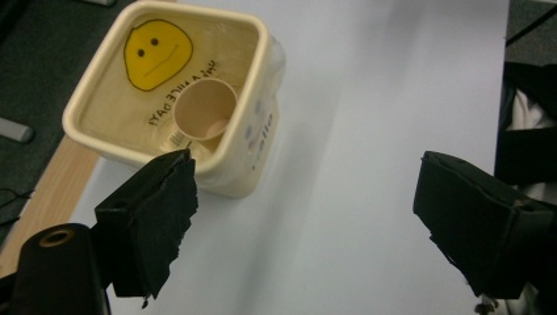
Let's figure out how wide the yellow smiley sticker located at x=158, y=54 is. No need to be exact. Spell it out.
three inches

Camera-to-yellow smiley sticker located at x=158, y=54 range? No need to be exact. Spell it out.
thirteen inches

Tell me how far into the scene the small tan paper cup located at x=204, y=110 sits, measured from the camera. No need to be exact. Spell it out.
fourteen inches

